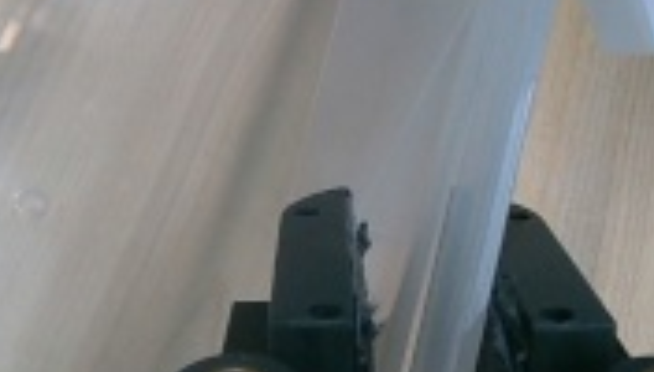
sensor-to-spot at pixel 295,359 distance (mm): 78
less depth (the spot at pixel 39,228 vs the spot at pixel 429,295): spot at pixel 429,295
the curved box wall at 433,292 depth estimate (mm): 89
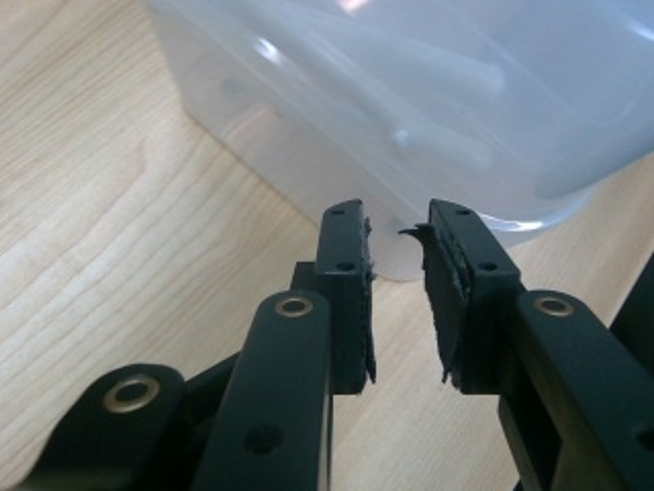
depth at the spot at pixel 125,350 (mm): 212
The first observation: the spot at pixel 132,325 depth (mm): 170
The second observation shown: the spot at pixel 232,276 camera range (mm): 225
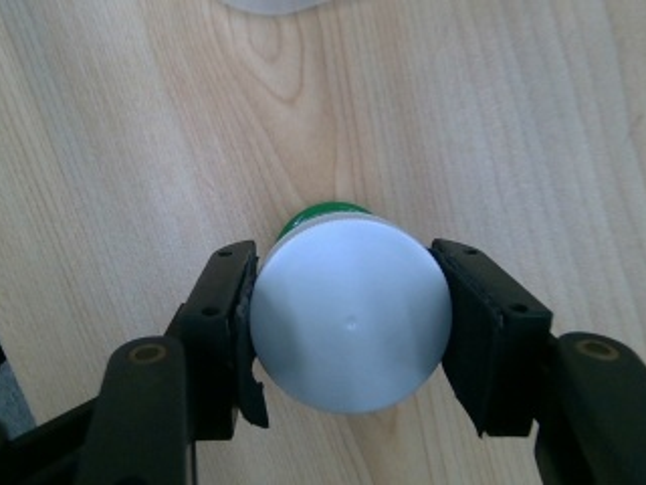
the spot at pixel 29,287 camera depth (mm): 140
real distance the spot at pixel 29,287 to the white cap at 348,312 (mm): 115
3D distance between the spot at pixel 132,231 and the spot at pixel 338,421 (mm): 95
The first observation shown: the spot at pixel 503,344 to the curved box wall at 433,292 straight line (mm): 10
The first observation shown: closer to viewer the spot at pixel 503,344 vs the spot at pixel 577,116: spot at pixel 503,344
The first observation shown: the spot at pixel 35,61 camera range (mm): 193
